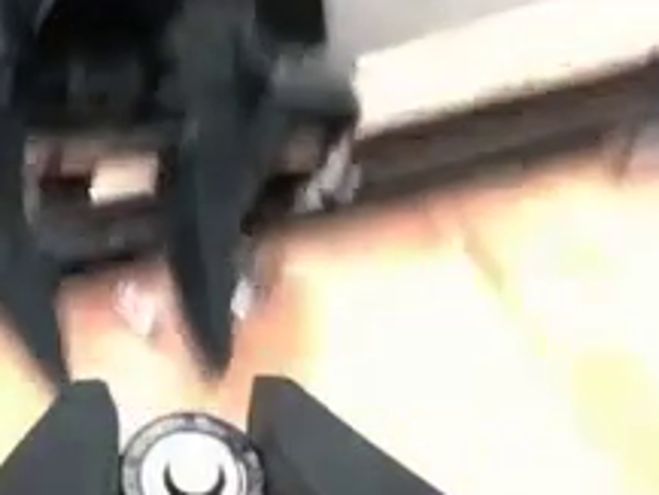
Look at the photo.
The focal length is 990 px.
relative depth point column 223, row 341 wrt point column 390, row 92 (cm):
-53.4
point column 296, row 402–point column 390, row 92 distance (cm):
73.9
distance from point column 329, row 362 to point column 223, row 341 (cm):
30.9
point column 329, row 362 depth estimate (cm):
59.5
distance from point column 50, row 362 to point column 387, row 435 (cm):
31.4
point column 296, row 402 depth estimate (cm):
10.0
